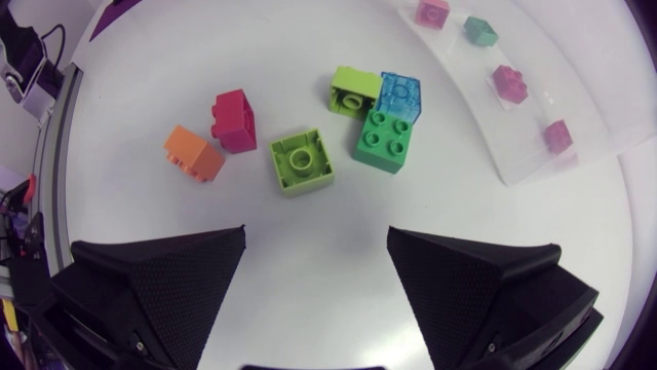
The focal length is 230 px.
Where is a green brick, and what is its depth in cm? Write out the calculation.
Position in the image: (302, 163)
Opposite edges: (276, 171), (326, 154)
Size in the image = sqrt((326 - 276)^2 + (171 - 154)^2) = 53 px
Real size ≈ 3.3 cm
Depth = focal length * real size / size in the image = 230 * 3.3 / 53 = 14.3 cm
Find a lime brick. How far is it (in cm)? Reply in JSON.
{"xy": [354, 85], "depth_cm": 14.1}
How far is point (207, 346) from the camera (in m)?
0.118
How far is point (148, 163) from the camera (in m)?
0.161
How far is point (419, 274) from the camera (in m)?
0.074
